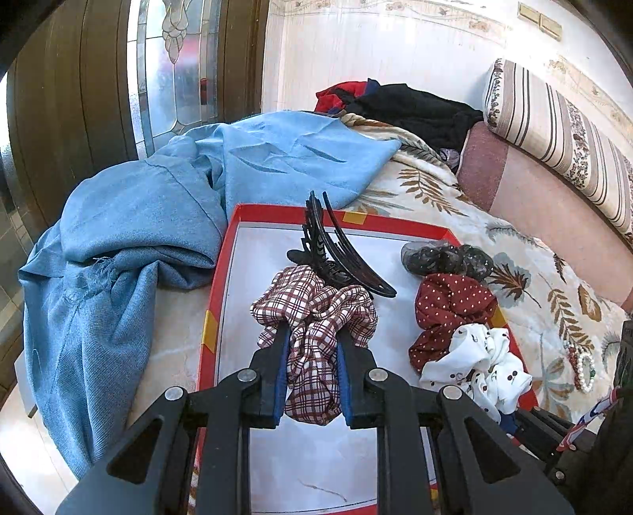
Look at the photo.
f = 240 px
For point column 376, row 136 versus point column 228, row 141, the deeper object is point column 376, row 136.
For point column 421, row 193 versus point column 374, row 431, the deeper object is point column 421, row 193.
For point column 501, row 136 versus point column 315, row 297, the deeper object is point column 501, row 136.
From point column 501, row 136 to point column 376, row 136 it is 13 inches.
